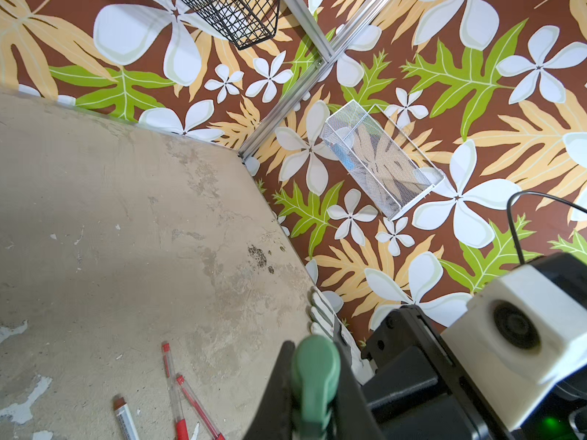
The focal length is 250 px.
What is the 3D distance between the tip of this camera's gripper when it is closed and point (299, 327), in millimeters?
480

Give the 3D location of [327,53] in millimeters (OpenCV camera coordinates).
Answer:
(96, -427, 665)

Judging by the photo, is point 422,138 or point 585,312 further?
point 422,138

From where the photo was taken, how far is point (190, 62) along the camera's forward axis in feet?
1.72

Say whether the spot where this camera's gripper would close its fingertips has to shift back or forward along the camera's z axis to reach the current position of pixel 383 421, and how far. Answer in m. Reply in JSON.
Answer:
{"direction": "forward", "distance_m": 0.026}

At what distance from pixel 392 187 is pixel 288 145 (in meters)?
0.35

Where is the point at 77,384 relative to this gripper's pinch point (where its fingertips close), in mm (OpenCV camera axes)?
(-221, 104, 168)

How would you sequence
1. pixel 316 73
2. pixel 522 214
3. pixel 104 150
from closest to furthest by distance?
1. pixel 104 150
2. pixel 522 214
3. pixel 316 73

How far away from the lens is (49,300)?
0.937 feet

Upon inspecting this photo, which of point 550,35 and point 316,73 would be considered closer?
point 550,35

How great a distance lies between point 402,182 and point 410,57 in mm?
296

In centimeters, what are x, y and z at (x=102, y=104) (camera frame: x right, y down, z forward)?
(-36.6, -21.1, 50.4)

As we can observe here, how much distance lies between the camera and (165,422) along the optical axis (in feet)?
0.97

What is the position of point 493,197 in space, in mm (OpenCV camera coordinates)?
(450, -48, 522)

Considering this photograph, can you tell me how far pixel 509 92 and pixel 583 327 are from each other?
0.63 m

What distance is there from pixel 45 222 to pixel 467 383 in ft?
1.48

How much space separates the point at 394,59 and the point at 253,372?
0.73 meters

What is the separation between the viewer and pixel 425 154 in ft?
1.93

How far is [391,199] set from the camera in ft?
1.78

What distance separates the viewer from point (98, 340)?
0.963 ft

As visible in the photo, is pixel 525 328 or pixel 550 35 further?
pixel 550 35

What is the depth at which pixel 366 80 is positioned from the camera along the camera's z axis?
0.66 metres

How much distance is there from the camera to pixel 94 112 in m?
0.49

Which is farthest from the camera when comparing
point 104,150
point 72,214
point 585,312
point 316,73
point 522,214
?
point 316,73

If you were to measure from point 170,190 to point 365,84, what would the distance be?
0.55 metres

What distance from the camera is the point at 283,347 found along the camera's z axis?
3.60 inches

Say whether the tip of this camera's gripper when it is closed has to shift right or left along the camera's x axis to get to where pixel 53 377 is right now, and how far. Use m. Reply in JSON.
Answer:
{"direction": "left", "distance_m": 0.236}
